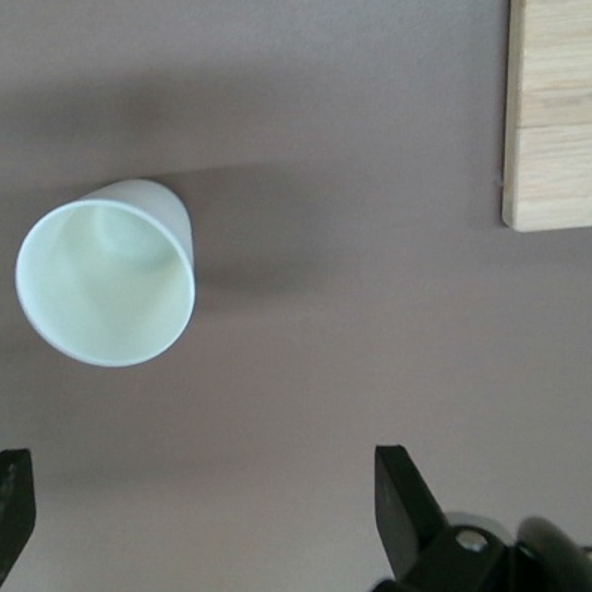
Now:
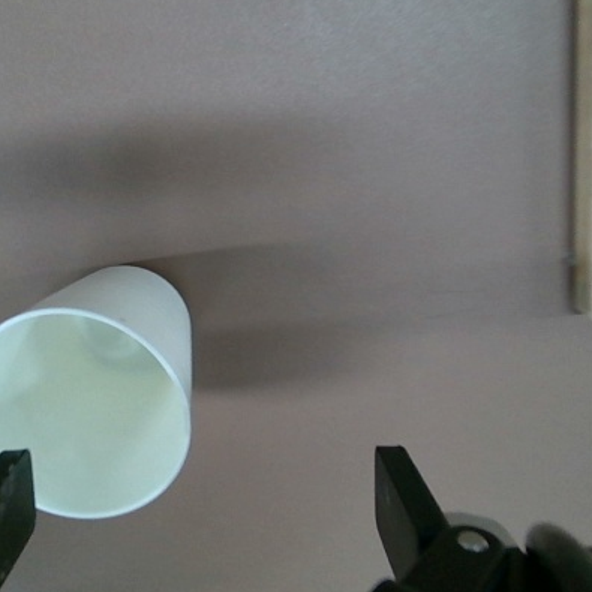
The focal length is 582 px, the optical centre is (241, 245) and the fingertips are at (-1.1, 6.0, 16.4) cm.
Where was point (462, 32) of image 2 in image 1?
out of view
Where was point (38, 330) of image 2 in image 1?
[73, 223]
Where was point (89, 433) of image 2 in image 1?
[110, 310]
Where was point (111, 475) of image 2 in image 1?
[129, 337]
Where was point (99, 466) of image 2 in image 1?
[119, 332]
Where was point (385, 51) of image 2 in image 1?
[356, 4]
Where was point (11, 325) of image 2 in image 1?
[52, 217]
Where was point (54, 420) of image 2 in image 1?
[86, 298]
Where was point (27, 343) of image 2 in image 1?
[63, 235]
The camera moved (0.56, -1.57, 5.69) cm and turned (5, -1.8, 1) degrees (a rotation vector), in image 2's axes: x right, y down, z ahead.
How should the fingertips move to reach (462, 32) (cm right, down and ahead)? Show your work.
Same point in image 1: out of view, so can't triangulate
Depth ≈ 22.7 cm
Right of the camera = (x - centre x) × depth / focal length = (462 - 241) × 22.7 / 582 = 8.6 cm
Down from the camera = (y - centre y) × depth / focal length = (32 - 245) × 22.7 / 582 = -8.3 cm
From the fingertips = (right, down, depth) - fingertips = (8.6, -8.3, 22.7) - (-1.1, 6.0, 16.4) = (9.7, -14.3, 6.3) cm
Between the fingers? no
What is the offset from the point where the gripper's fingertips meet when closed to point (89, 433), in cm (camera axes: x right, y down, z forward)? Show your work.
Same point in image 1: (110, 310)
Lens distortion: small
Without the rotation = (110, 310) rotated by (-5, 1.8, -1) degrees = (129, 364)
Disparity in y = 364 - 433 = -69 px
Pixels from centre = 364 - 245 = 119 px
Depth = (focal length × move down - pixels from centre × move ahead) / disparity = (582 × (-1.57) - 119 × 5.69) / (-69) = (-913.74 - 677.11) / (-69) = -1590.85 / (-69) = 23.1 cm
Right of the camera = (x - centre x) × depth / focal length = (89 - 241) × 23.1 / 582 = -6.0 cm
Down from the camera = (y - centre y) × depth / focal length = (433 - 245) × 23.1 / 582 = 7.5 cm
From the fingertips = (right, down, depth) - fingertips = (-6.0, 7.5, 23.1) - (-1.1, 6.0, 16.4) = (-4.9, 1.5, 6.7) cm
Between the fingers? no
